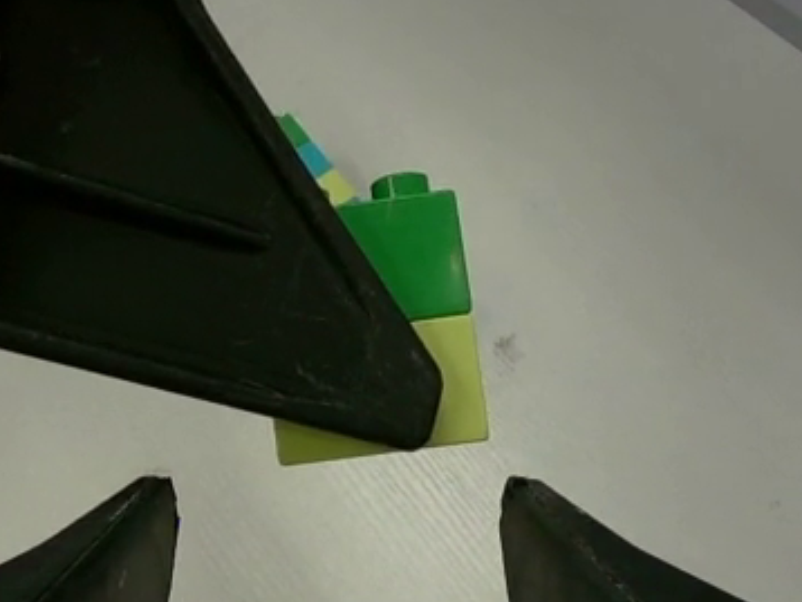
range to the green brick near (404,229) from gripper tips - 4.6 centimeters.
